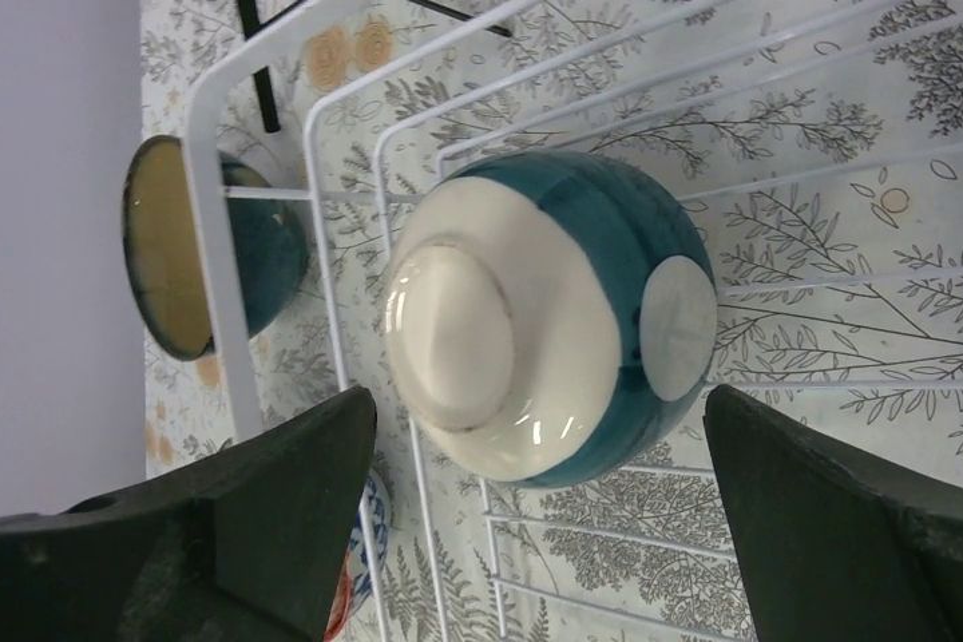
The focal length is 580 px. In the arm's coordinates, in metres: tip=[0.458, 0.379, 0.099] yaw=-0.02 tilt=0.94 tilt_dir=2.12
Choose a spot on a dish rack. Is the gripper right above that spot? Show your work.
Dish rack: pixel (284, 36)
Going straight down, the gripper lands at: (547, 396)
Gap right in the image ≈ -0.075 m
Gap up in the image ≈ 0.100 m
Image right, in the arm's axes = (cos(yaw), sin(yaw)) = (cos(-0.02), sin(-0.02)) = (1.000, -0.020)
Image up, in the arm's axes = (-sin(yaw), cos(yaw)) = (0.020, 1.000)
Move = gap right * image right + gap up * image up = -0.075 * (1.000, -0.020) + 0.100 * (0.020, 1.000) = (-0.073, 0.102) m
Target = tip + move = (0.458, 0.379) + (-0.073, 0.102) = (0.385, 0.481) m
Distance to move = sqrt((-0.073)^2 + 0.102^2) = 0.125 m
Lined up (within 0.02 m)? 0.125 >= 0.02, so no
